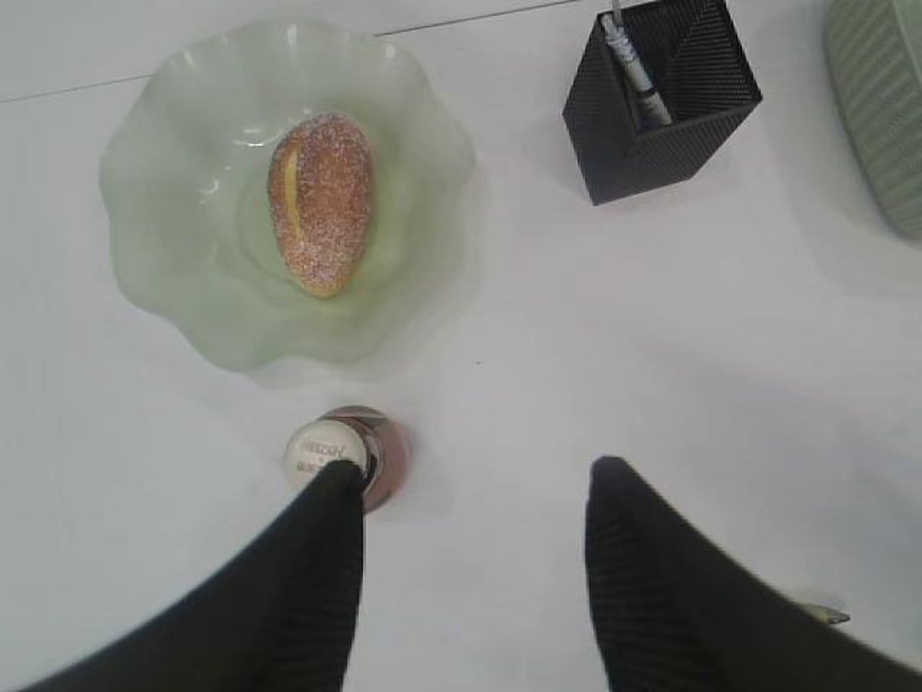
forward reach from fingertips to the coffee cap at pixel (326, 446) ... 14 centimetres
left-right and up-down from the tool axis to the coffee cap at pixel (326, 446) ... 6 centimetres left; 7 centimetres down
